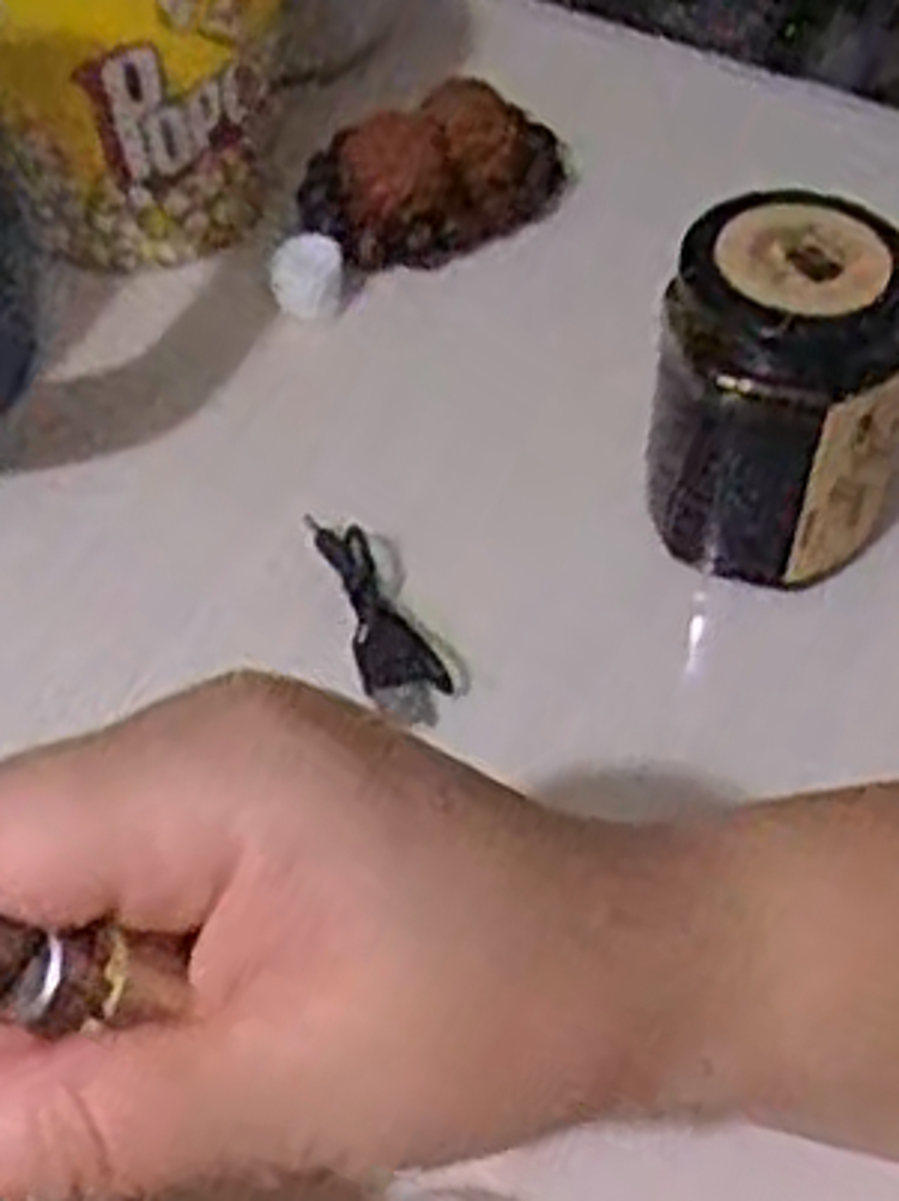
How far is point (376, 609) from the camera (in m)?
0.455
